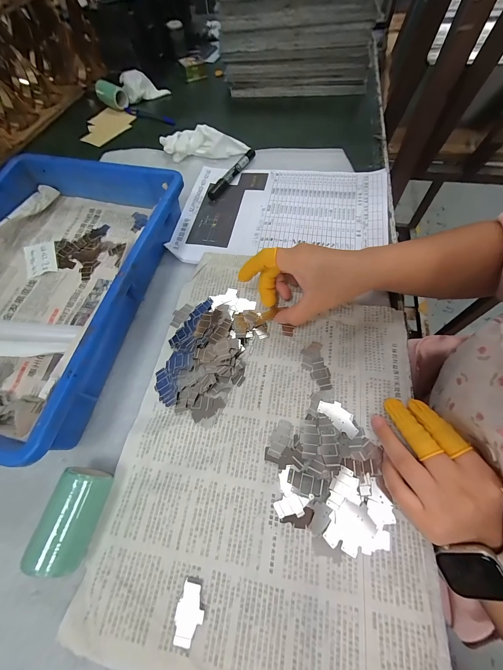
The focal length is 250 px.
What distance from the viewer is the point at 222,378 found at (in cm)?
26.8

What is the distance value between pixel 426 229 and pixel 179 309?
1575 millimetres

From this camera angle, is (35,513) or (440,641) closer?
(440,641)

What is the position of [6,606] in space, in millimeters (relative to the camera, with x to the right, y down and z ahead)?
(-188, 208, 195)

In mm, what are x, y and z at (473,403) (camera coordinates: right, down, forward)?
(184, 57, 211)

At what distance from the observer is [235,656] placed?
180mm

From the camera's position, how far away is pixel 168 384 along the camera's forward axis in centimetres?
27.1

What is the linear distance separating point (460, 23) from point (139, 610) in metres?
0.671

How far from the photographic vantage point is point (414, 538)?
0.206 meters

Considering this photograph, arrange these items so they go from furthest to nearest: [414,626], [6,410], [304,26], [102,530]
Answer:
[304,26]
[6,410]
[102,530]
[414,626]

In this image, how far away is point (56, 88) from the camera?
57.2cm

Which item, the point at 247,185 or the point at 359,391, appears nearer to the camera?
the point at 359,391

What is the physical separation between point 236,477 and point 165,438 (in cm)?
7.8

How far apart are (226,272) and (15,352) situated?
25.2 cm

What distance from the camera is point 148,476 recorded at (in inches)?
9.23

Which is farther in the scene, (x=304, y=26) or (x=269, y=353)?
(x=304, y=26)

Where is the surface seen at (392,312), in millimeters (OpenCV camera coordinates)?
(163, -26, 294)

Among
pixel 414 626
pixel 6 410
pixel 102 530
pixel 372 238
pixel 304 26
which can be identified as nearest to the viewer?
pixel 414 626

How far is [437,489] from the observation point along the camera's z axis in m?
0.196

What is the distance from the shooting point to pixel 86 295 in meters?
0.324

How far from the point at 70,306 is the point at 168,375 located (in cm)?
16.2

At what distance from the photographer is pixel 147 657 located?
18.2cm

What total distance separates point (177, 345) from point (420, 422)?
251 millimetres
